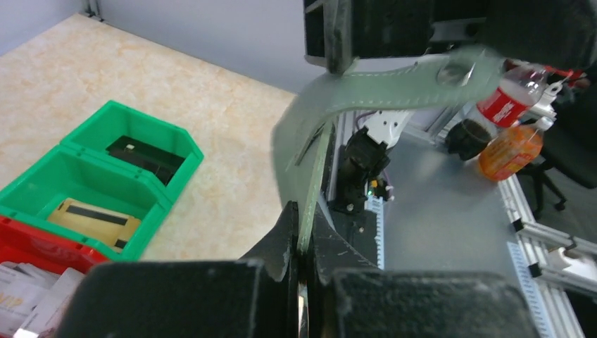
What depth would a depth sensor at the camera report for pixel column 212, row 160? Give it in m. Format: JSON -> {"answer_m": 0.615}
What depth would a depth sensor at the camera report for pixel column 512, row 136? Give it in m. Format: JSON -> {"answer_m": 0.803}
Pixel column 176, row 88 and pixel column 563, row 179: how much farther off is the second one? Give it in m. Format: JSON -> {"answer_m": 2.024}
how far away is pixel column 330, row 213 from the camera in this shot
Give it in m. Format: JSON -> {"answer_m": 0.625}
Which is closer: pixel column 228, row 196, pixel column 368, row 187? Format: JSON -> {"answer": "pixel column 228, row 196"}
